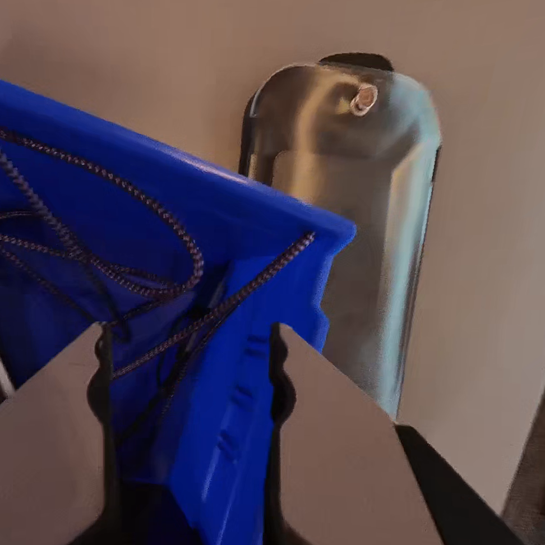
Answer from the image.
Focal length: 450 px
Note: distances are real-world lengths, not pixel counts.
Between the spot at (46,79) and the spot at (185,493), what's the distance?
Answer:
About 21.8 cm apart.
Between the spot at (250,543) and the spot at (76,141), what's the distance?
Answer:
About 15.4 cm apart.
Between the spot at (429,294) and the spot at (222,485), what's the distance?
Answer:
About 18.8 cm apart.
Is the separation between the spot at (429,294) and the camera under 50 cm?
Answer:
yes
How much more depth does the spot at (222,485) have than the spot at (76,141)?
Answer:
It's 3.7 cm farther away.
